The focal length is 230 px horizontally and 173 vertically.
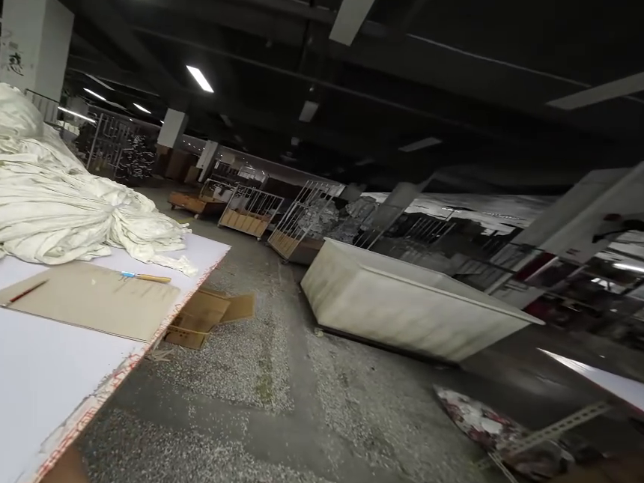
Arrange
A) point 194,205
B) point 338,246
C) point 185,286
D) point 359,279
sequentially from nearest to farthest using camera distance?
point 185,286
point 359,279
point 338,246
point 194,205

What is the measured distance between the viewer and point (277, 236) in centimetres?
389.7

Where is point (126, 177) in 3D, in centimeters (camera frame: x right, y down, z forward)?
(-392.3, -183.4, 385.0)

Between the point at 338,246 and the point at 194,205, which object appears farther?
the point at 194,205

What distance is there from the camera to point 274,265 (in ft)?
10.122

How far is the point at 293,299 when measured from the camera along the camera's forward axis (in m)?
2.456

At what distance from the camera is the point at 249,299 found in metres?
1.255

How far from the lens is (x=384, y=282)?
1.774m

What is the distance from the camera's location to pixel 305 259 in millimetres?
3794

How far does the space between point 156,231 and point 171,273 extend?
0.776 feet

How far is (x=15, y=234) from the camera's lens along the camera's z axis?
331 millimetres

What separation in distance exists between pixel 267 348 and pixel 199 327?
1.888 ft

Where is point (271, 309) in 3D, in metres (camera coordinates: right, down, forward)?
(-0.424, 0.799, 2.065)

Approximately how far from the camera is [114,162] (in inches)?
128.24

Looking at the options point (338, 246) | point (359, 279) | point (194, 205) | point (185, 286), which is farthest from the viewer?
point (194, 205)

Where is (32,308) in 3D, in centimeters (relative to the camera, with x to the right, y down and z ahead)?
(-50.0, 16.4, 26.8)

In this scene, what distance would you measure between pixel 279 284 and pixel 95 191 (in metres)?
2.258

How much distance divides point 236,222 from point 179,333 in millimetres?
2898

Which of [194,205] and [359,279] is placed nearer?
[359,279]

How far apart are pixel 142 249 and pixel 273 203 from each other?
13.431ft

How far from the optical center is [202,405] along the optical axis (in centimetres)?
94.4

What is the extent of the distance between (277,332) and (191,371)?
2.528 ft

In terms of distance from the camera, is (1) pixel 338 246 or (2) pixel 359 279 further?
(1) pixel 338 246
